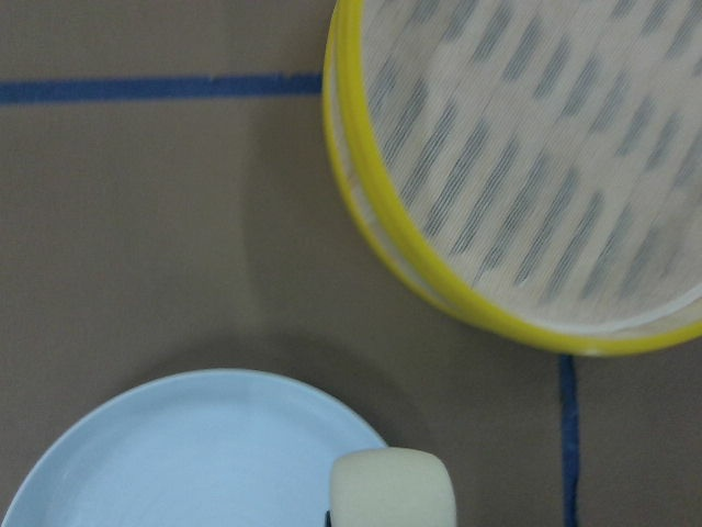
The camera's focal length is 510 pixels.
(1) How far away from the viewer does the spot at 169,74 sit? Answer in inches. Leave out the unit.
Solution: 9.1
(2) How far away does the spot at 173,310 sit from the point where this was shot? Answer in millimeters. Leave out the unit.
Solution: 234
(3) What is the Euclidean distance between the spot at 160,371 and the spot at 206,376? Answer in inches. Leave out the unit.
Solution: 1.2
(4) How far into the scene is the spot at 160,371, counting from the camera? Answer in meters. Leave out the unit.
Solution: 0.234
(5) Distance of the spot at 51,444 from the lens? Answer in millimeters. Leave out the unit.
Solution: 229
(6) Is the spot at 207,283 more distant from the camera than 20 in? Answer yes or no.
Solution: no
